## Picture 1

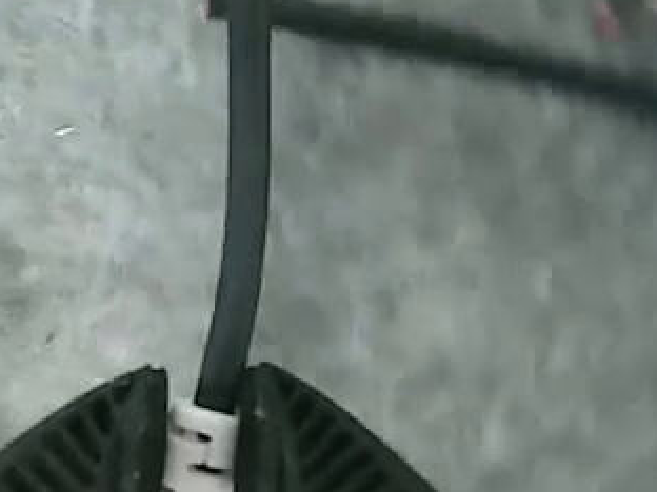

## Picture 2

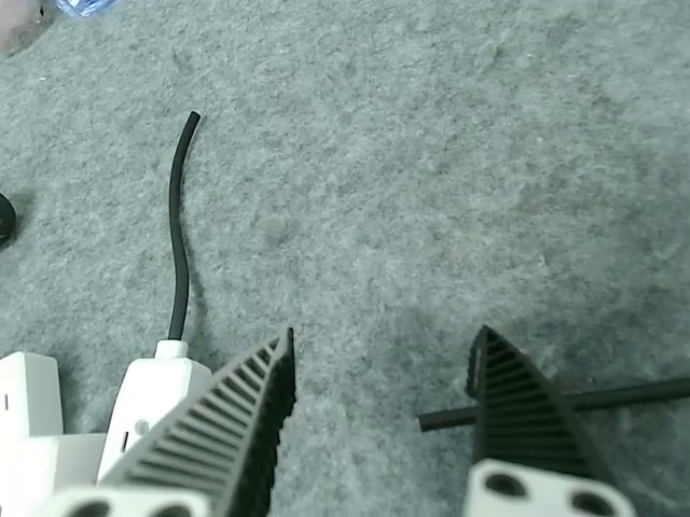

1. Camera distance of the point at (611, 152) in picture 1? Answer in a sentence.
The camera is 0.162 meters from the point at (611, 152) in picture 1.
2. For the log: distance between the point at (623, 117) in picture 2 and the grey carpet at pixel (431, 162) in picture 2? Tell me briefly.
0.071 meters
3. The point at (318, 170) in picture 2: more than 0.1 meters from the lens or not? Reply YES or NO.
YES
